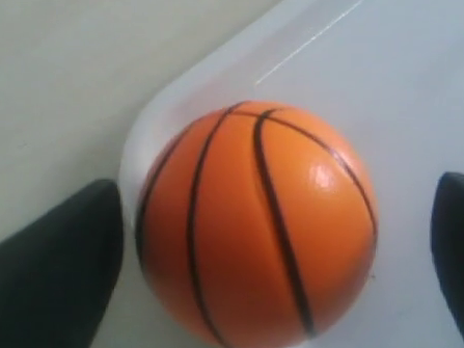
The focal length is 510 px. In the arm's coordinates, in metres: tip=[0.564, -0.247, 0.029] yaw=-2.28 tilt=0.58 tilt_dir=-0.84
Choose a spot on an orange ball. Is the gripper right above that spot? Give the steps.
Orange ball: at (257, 228)
Spot straight below the gripper: (285, 235)
Offset right in the image ≈ -0.007 m
Offset up in the image ≈ 0.002 m
Image right, in the arm's axes = (cos(yaw), sin(yaw)) = (cos(-2.28), sin(-2.28)) = (-0.651, -0.759)
Image up, in the arm's axes = (-sin(yaw), cos(yaw)) = (0.759, -0.651)
Move = offset right × image right + offset up × image up = -0.007 × (-0.651, -0.759) + 0.002 × (0.759, -0.651) = (0.006, 0.004) m
New position = tip + move = (0.564, -0.247) + (0.006, 0.004) = (0.570, -0.243) m
Length of the move = √(0.006² + 0.004²) = 0.007 m
Lined up (within 0.02 m)? 0.007 < 0.02, so yes
